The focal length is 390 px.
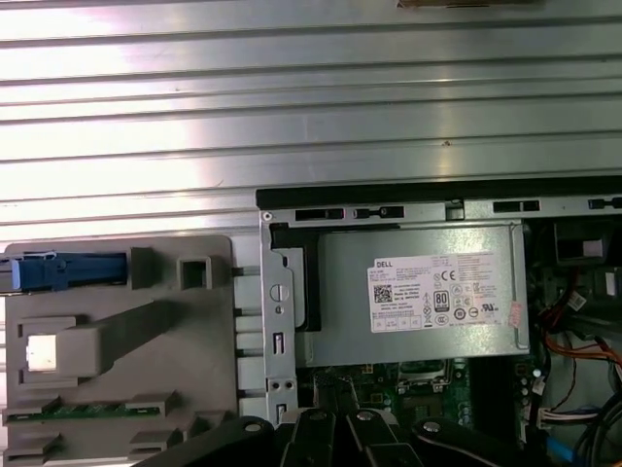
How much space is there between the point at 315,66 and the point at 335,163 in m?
0.101

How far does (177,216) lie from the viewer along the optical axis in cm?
38.0

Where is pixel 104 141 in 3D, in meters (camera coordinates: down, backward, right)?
(-0.096, -0.380, -0.206)

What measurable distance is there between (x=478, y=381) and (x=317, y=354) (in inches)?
8.66

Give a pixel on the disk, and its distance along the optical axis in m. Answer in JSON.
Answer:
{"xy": [68, 273], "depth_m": 0.254}

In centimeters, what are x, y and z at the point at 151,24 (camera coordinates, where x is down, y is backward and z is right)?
(-21.5, -38.4, -16.2)

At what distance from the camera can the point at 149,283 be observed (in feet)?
1.196

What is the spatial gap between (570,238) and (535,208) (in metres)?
0.035

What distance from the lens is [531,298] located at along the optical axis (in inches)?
13.76

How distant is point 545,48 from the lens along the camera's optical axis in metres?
0.392

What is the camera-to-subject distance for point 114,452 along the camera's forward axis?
36.4 centimetres

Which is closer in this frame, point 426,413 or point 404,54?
point 426,413

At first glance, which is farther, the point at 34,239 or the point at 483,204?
the point at 34,239

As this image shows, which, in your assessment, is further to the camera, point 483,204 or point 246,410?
point 246,410

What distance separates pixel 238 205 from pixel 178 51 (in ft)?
0.551

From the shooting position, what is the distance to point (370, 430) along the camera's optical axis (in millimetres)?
103

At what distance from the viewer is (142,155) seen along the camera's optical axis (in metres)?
0.381

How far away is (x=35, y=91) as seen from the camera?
0.380m
